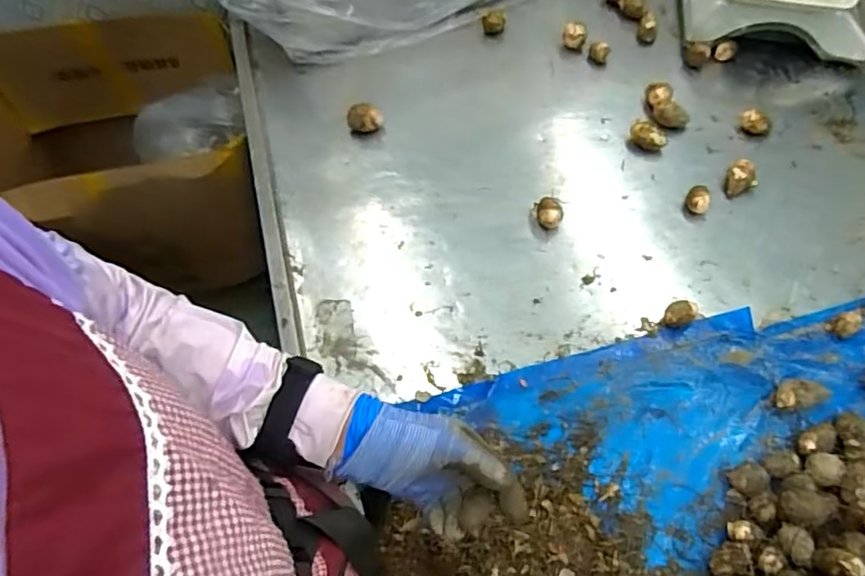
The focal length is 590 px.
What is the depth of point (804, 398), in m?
0.69
